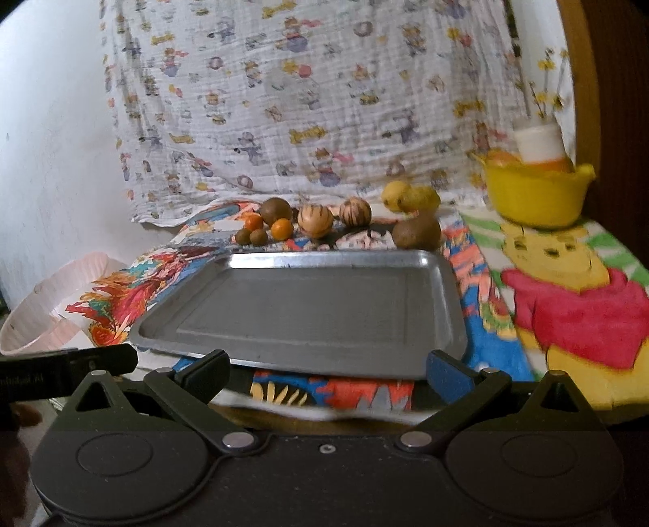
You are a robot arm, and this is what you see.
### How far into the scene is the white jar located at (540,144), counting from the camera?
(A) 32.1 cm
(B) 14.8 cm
(A) 32.1 cm

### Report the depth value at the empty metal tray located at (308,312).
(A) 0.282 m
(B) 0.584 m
(A) 0.282 m

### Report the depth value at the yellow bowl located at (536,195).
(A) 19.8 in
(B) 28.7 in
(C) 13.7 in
(C) 13.7 in

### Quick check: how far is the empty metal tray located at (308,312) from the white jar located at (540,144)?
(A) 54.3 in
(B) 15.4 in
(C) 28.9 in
(B) 15.4 in

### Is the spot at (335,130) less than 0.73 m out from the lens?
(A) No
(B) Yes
(B) Yes

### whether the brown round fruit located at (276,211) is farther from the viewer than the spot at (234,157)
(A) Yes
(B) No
(B) No

